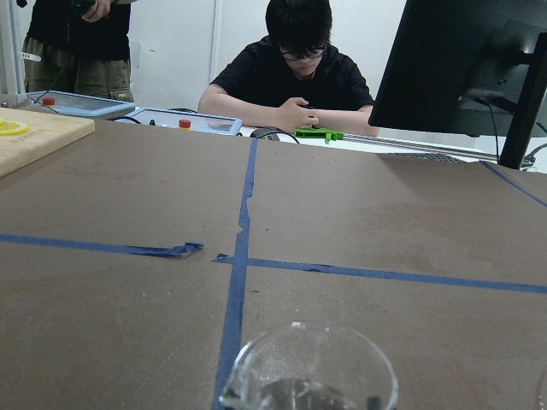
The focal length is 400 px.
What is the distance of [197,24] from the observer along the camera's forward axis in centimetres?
233.6

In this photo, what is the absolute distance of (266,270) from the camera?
0.956 ft

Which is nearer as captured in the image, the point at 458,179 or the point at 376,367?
the point at 376,367

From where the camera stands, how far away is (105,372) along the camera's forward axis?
188 millimetres

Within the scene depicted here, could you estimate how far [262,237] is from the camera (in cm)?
33.9

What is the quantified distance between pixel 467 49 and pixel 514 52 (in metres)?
0.112

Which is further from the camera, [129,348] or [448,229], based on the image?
[448,229]

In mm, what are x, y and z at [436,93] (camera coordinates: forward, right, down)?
(726, 297, -203)

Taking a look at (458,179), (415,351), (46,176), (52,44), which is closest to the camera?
(415,351)

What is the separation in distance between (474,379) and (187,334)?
0.523 feet

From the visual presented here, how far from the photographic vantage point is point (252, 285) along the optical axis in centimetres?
27.1

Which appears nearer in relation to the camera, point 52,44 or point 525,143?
point 525,143

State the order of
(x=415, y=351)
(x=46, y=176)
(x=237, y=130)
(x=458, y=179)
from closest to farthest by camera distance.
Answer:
(x=415, y=351) < (x=46, y=176) < (x=458, y=179) < (x=237, y=130)

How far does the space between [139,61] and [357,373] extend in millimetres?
2551

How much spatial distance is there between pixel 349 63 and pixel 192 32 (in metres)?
1.340

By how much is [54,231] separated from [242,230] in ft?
0.483

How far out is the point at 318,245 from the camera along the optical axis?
339 millimetres

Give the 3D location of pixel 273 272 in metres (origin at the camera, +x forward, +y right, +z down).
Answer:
(0.289, -0.001, 0.051)

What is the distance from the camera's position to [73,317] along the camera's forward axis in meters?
0.220

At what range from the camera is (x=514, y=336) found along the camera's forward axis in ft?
0.840

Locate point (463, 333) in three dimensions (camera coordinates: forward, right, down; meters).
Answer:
(0.252, 0.121, 0.083)

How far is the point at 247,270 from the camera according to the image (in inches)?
11.35

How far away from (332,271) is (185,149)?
1.078 ft
